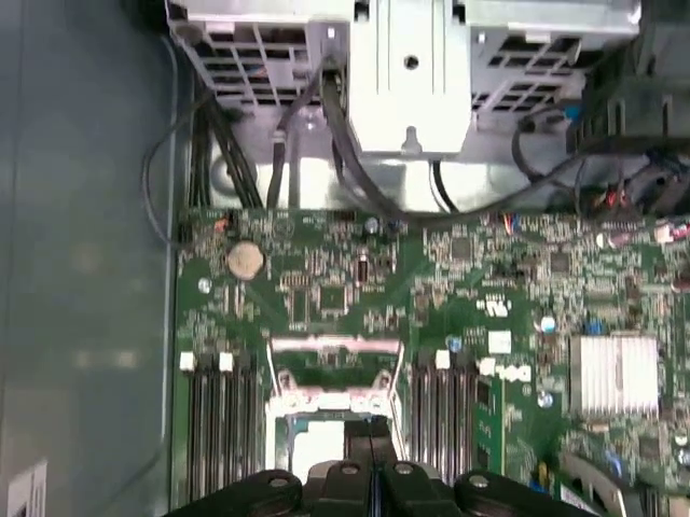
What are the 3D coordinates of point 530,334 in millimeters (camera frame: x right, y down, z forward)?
(108, 41, 244)

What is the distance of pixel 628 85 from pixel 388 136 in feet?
0.34

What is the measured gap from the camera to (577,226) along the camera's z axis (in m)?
0.25

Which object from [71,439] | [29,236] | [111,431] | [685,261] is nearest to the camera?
[29,236]

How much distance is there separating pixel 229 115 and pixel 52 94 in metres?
0.13

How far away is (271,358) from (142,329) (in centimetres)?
6.9

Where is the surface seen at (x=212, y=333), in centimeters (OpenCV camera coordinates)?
(-7.3, 4.0, 24.0)

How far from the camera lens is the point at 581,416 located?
9.51 inches

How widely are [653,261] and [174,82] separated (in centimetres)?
29.4

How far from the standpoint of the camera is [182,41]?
0.601 ft

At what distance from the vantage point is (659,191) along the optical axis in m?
0.25

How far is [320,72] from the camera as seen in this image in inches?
7.34

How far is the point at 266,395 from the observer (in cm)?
23.8

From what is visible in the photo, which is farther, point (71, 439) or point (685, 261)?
point (685, 261)

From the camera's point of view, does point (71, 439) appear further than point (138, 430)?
No

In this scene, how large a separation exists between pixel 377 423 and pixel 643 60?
0.591 feet

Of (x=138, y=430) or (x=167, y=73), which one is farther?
(x=167, y=73)

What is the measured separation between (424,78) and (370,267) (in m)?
0.11

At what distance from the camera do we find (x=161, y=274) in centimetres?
22.7

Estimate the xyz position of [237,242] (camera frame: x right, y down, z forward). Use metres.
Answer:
(-0.059, -0.011, 0.239)

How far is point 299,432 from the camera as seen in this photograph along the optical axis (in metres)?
0.23

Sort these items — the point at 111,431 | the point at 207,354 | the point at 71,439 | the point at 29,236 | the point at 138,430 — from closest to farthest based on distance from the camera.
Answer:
the point at 29,236
the point at 71,439
the point at 111,431
the point at 138,430
the point at 207,354

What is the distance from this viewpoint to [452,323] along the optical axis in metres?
0.24
